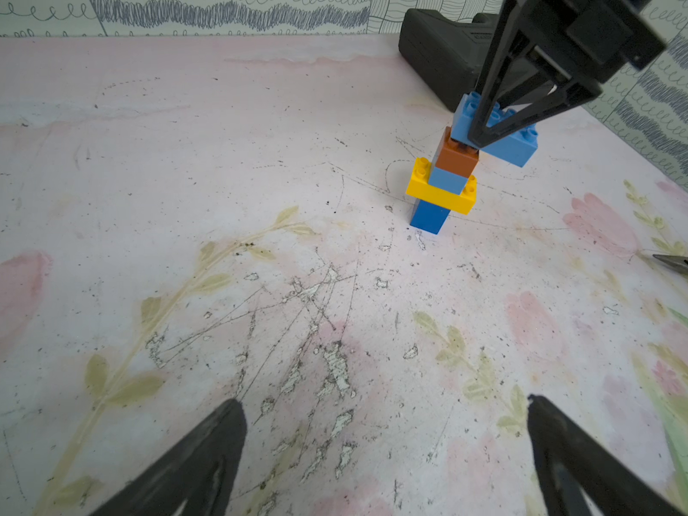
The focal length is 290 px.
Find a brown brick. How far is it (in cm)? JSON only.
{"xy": [456, 158], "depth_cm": 24.0}
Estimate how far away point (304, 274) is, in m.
0.255
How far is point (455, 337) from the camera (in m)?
0.254
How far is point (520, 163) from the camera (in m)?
0.238
